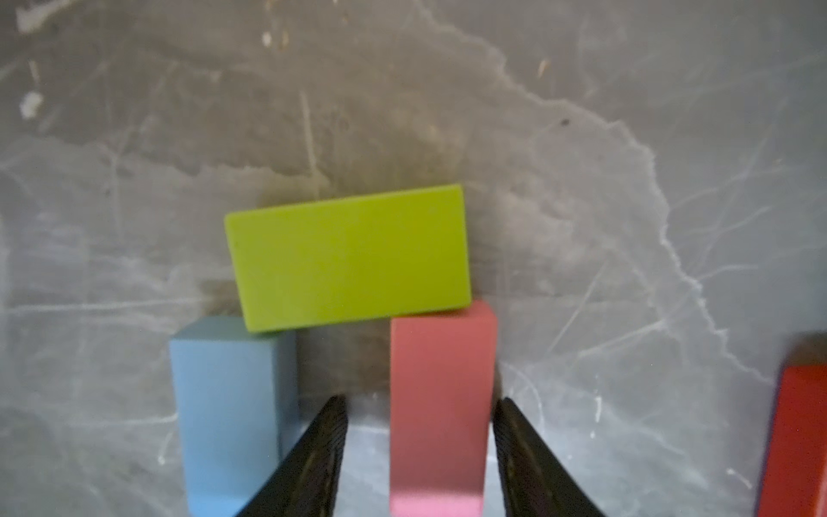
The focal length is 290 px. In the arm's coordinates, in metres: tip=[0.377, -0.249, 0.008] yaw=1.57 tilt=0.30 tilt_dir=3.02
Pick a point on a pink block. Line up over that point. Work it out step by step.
Pink block: at (440, 393)
Going straight down, the gripper lands at: (415, 414)
Offset right in the image ≈ 0.006 m
Offset up in the image ≈ 0.015 m
Image right, in the arm's axes = (cos(yaw), sin(yaw)) = (cos(1.57), sin(1.57)) = (0.001, 1.000)
Image up, in the arm's axes = (-sin(yaw), cos(yaw)) = (-1.000, 0.001)
Move = offset right * image right + offset up * image up = 0.006 * (0.001, 1.000) + 0.015 * (-1.000, 0.001) = (-0.015, 0.006) m
New position = tip + move = (0.377, -0.249) + (-0.015, 0.006) = (0.362, -0.243) m
Distance to move = sqrt((-0.015)^2 + 0.006^2) = 0.016 m
Lined up before the move (within 0.02 m)? 0.016 < 0.02, so yes
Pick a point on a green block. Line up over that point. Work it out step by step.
Green block: at (349, 256)
Going straight down, the gripper lands at: (415, 414)
Offset right in the image ≈ -0.018 m
Offset up in the image ≈ 0.052 m
Image right, in the arm's axes = (cos(yaw), sin(yaw)) = (cos(1.57), sin(1.57)) = (0.001, 1.000)
Image up, in the arm's axes = (-sin(yaw), cos(yaw)) = (-1.000, 0.001)
Move = offset right * image right + offset up * image up = -0.018 * (0.001, 1.000) + 0.052 * (-1.000, 0.001) = (-0.052, -0.018) m
New position = tip + move = (0.377, -0.249) + (-0.052, -0.018) = (0.325, -0.267) m
Distance to move = sqrt((-0.052)^2 + (-0.018)^2) = 0.055 m
Lined up before the move (within 0.02 m)? 0.055 >= 0.02, so no
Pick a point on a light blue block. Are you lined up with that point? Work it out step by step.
Light blue block: at (228, 403)
Going straight down, the gripper lands at: (415, 414)
Offset right in the image ≈ -0.053 m
Offset up in the image ≈ 0.013 m
Image right, in the arm's axes = (cos(yaw), sin(yaw)) = (cos(1.57), sin(1.57)) = (0.001, 1.000)
Image up, in the arm's axes = (-sin(yaw), cos(yaw)) = (-1.000, 0.001)
Move = offset right * image right + offset up * image up = -0.053 * (0.001, 1.000) + 0.013 * (-1.000, 0.001) = (-0.013, -0.053) m
New position = tip + move = (0.377, -0.249) + (-0.013, -0.053) = (0.364, -0.302) m
Distance to move = sqrt((-0.013)^2 + (-0.053)^2) = 0.055 m
Lined up (within 0.02 m)? 0.055 >= 0.02, so no
